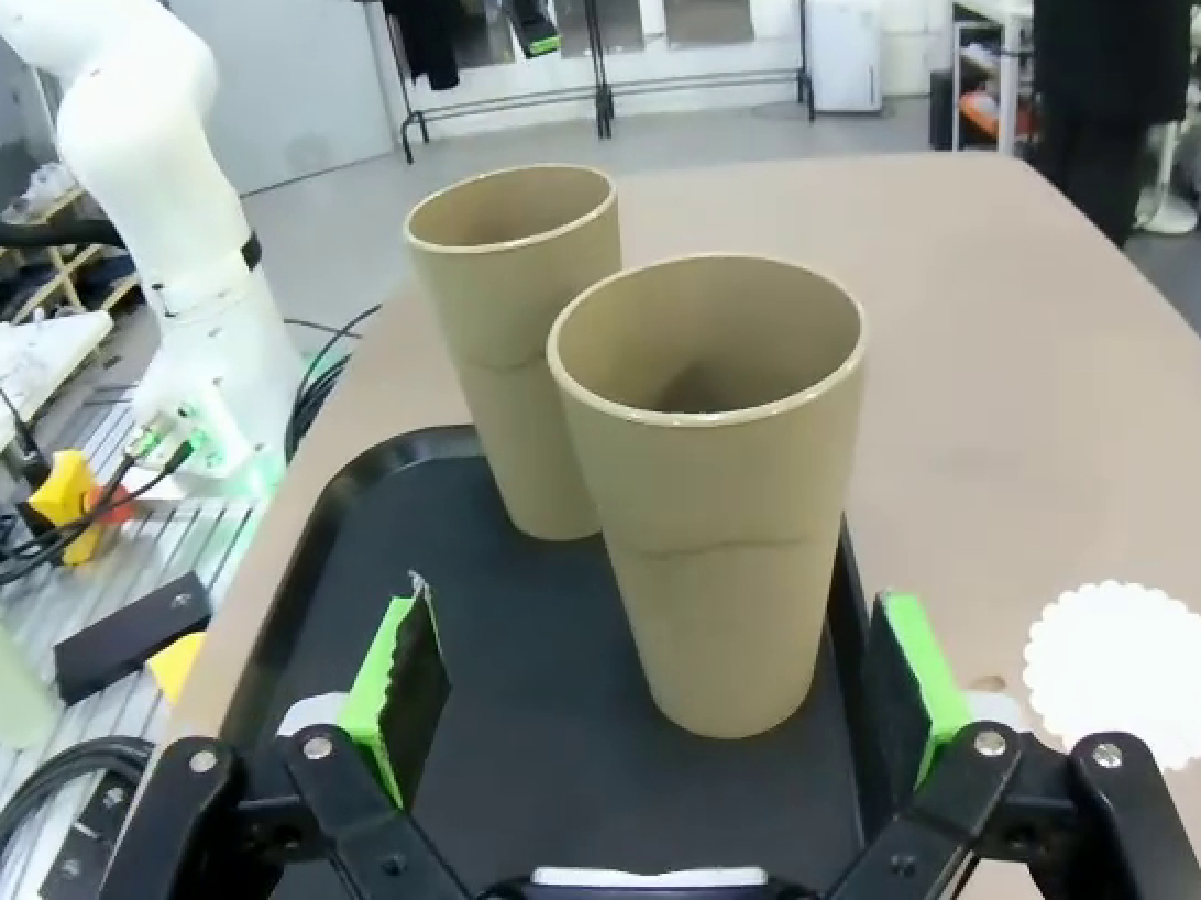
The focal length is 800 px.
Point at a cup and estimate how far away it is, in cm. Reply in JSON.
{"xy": [711, 370], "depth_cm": 26.0}
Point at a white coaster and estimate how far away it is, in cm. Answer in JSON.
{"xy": [1122, 659], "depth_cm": 27.0}
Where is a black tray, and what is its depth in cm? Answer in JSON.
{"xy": [559, 769], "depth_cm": 26.9}
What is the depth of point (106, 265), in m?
2.789
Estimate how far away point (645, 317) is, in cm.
24.6
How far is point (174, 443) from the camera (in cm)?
64.0
